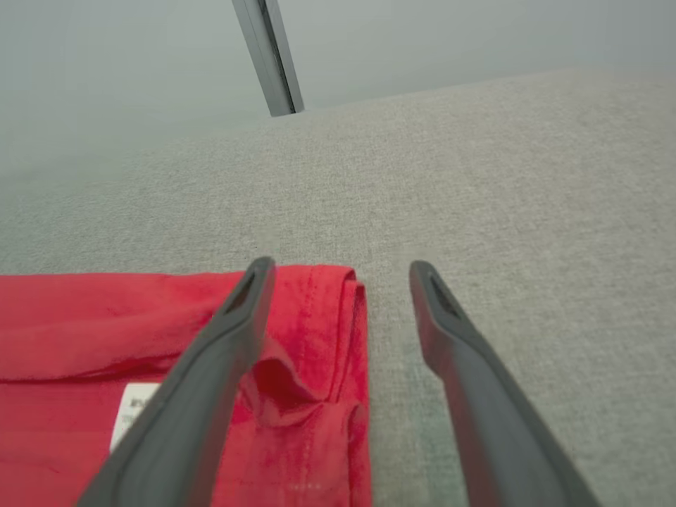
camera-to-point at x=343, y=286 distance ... 5.8 inches.
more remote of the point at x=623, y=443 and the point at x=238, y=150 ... The point at x=238, y=150.
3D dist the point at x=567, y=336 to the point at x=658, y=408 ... 1.3 inches.
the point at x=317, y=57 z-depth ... 21.3 inches.
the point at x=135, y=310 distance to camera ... 6.6 inches.
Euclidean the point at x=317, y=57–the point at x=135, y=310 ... 20.1 inches.
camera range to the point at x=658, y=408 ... 4.2 inches.
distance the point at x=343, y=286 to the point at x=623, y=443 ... 4.3 inches.
